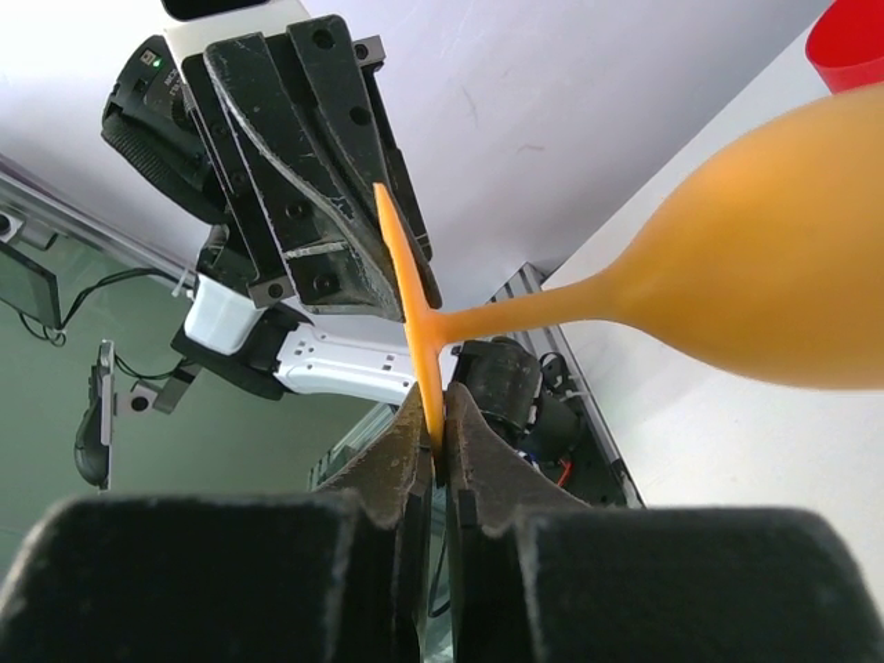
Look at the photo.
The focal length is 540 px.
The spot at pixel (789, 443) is 0.0 centimeters above the table.
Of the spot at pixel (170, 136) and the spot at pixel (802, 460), the spot at pixel (170, 136) is higher.
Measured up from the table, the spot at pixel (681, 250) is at 29.9 centimeters.
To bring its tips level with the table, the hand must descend 31.8 centimeters.
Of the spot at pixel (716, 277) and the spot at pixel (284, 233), the spot at pixel (284, 233) is higher.
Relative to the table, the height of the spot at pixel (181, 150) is 41.5 centimeters.
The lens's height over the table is 39.1 centimeters.
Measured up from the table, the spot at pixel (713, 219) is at 29.9 centimeters.
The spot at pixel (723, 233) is 29.7 centimeters above the table.
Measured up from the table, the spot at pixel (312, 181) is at 36.9 centimeters.
